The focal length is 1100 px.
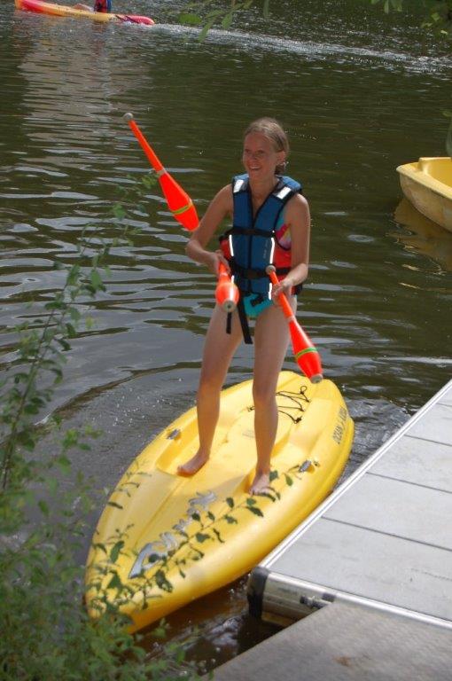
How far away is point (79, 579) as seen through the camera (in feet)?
13.4

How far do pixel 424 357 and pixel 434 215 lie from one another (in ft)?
11.9

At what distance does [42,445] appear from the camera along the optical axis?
516 centimetres

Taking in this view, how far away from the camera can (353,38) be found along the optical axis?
24.7m

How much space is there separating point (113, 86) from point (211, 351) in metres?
12.1

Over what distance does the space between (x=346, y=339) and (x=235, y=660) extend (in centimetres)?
374

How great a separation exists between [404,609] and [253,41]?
20361 millimetres

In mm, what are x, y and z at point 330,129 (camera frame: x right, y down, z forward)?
(1378, -2797, 14500)

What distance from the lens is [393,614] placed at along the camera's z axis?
3.68 metres

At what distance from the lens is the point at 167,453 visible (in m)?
4.77

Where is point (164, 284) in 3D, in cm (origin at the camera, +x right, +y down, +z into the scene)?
(-43, -39, 768)

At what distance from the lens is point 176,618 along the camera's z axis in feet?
13.3

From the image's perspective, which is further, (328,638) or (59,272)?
(59,272)

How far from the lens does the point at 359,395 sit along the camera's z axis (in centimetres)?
617

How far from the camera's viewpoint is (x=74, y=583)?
2.94m

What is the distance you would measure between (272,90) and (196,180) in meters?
6.90

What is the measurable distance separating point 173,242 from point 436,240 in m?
2.59

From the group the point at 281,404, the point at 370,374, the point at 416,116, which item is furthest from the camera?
the point at 416,116

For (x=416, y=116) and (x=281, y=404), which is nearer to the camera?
(x=281, y=404)

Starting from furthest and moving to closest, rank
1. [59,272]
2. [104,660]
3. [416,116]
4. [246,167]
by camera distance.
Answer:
[416,116], [59,272], [246,167], [104,660]

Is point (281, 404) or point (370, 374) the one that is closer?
point (281, 404)

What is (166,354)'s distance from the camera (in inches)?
256

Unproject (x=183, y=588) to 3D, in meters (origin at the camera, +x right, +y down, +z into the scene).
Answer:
(-0.15, 0.90, 3.97)
